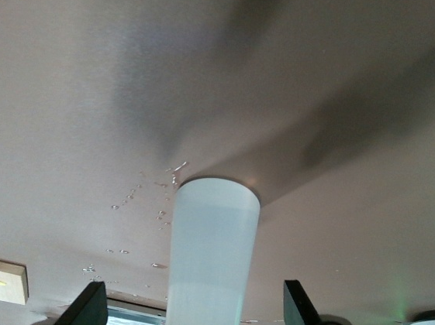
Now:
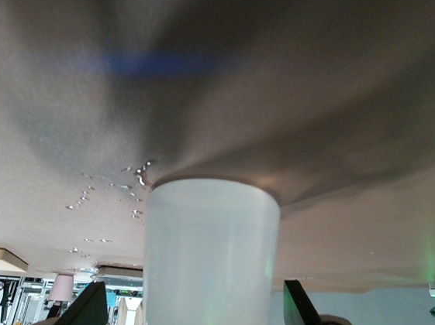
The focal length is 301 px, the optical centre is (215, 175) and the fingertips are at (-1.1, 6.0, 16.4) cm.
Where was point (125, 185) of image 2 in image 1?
[163, 183]
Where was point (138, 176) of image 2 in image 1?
[173, 175]
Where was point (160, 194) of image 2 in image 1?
[185, 192]
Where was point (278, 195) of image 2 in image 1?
[259, 195]
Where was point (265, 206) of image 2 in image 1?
[252, 205]
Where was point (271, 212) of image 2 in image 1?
[255, 211]
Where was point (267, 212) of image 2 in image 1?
[253, 211]
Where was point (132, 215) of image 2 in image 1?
[157, 216]
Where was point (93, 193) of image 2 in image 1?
[138, 191]
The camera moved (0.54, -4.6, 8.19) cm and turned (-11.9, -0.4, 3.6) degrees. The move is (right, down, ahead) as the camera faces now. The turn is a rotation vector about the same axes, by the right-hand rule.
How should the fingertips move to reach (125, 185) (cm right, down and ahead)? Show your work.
Same point in image 1: (163, 183)
Lens distortion: small
Corrected for the turn = (163, 183) rotated by (11.9, 0.4, -3.6) degrees = (163, 123)
Parallax in y = 123 - 185 = -62 px
Pixels from centre = 123 - 175 = -52 px
Depth = (focal length * move down - pixels from centre * move ahead) / parallax = (301 * (-4.6) - (-52) * 8.19) / (-62) = (-1384.6 - (-425.88)) / (-62) = -958.72 / (-62) = 15.5 cm
Right of the camera = (x - centre x) * depth / focal length = (125 - 215) * 15.5 / 301 = -4.6 cm
Down from the camera = (y - centre y) * depth / focal length = (185 - 175) * 15.5 / 301 = 0.5 cm
Offset = (right, down, depth) - fingertips = (-4.6, 0.5, 15.5) - (-1.1, 6.0, 16.4) = (-3.5, -5.5, -0.9) cm
Between the fingers? no
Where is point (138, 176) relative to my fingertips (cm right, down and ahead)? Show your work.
Same point in image 1: (173, 175)
Lens distortion: small
Corrected for the turn = (173, 175) rotated by (11.9, 0.4, -3.6) degrees = (172, 114)
Parallax in y = 114 - 176 = -62 px
Pixels from centre = 114 - 175 = -61 px
Depth = (focal length * move down - pixels from centre * move ahead) / parallax = (301 * (-4.6) - (-61) * 8.19) / (-62) = (-1384.6 - (-499.59)) / (-62) = -885.01 / (-62) = 14.3 cm
Right of the camera = (x - centre x) * depth / focal length = (138 - 215) * 14.3 / 301 = -3.7 cm
Down from the camera = (y - centre y) * depth / focal length = (176 - 175) * 14.3 / 301 = 0.0 cm
Offset = (right, down, depth) - fingertips = (-3.7, 0.0, 14.3) - (-1.1, 6.0, 16.4) = (-2.6, -6.0, -2.1) cm
Between the fingers? no
